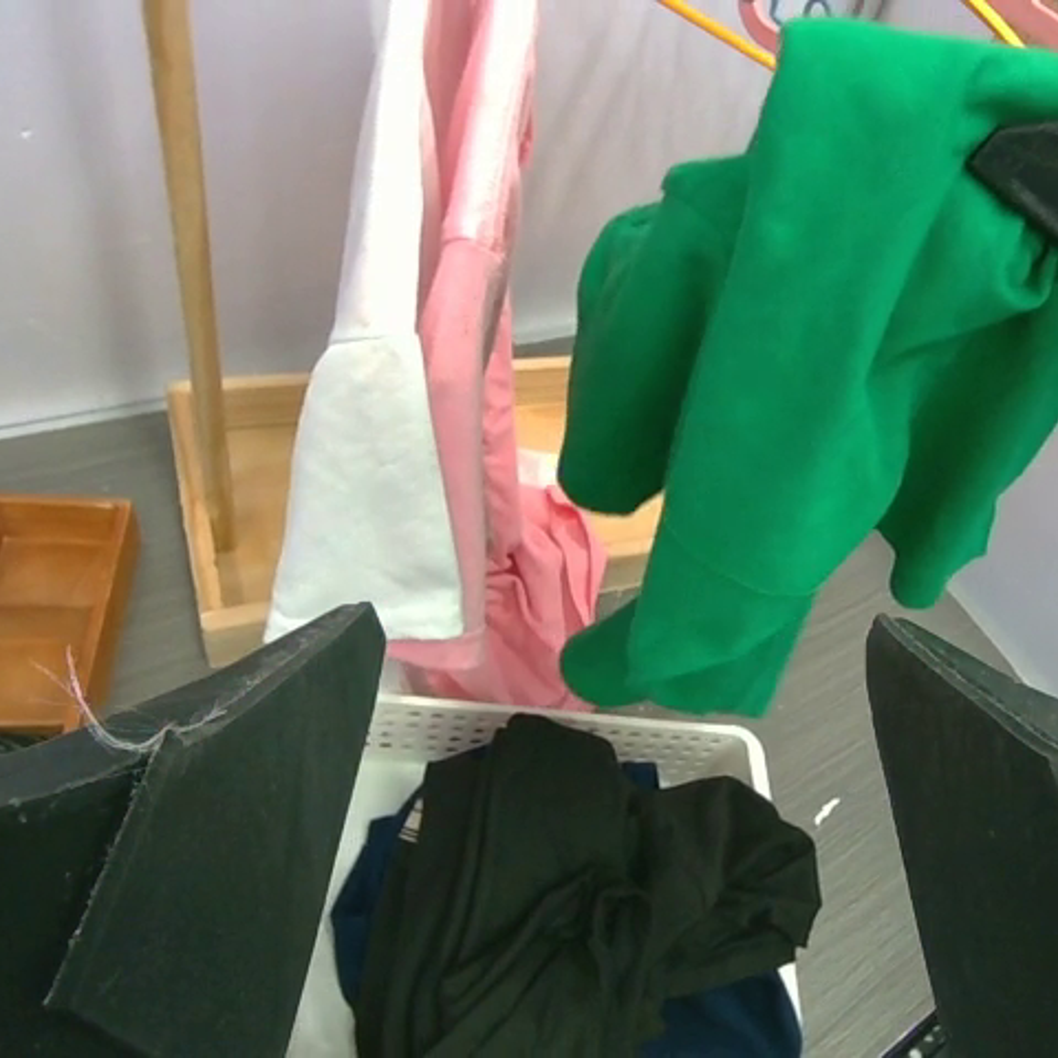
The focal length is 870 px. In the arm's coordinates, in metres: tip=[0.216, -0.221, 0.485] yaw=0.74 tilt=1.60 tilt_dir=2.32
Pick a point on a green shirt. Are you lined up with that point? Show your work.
Green shirt: pixel (834, 342)
Spot straight below the gripper: (424, 1026)
Error right in the picture ~ 0.062 m
Error up in the picture ~ 0.115 m
Picture right, in the arm's axes = (cos(yaw), sin(yaw)) = (cos(0.74), sin(0.74)) = (0.738, 0.674)
Picture up, in the arm's axes = (-sin(yaw), cos(yaw)) = (-0.674, 0.738)
Move = error right * picture right + error up * picture up = 0.062 * (0.738, 0.674) + 0.115 * (-0.674, 0.738) = (-0.032, 0.127) m
New position = tip + move = (0.216, -0.221) + (-0.032, 0.127) = (0.184, -0.094) m
Length of the move = sqrt((-0.032)**2 + 0.127**2) = 0.131 m
Lined up (within 0.02 m)? 0.131 >= 0.02, so no
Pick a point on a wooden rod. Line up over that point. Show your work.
Wooden rod: pixel (166, 38)
Spot straight below the gripper: (424, 1026)
Error right in the picture ~ -0.184 m
Error up in the picture ~ 0.301 m
Picture right, in the arm's axes = (cos(yaw), sin(yaw)) = (cos(0.74), sin(0.74)) = (0.738, 0.674)
Picture up, in the arm's axes = (-sin(yaw), cos(yaw)) = (-0.674, 0.738)
Move = error right * picture right + error up * picture up = -0.184 * (0.738, 0.674) + 0.301 * (-0.674, 0.738) = (-0.339, 0.098) m
New position = tip + move = (0.216, -0.221) + (-0.339, 0.098) = (-0.123, -0.123) m
Length of the move = sqrt((-0.339)**2 + 0.098**2) = 0.353 m
Lined up to begin with (within 0.02 m)? 0.353 >= 0.02, so no
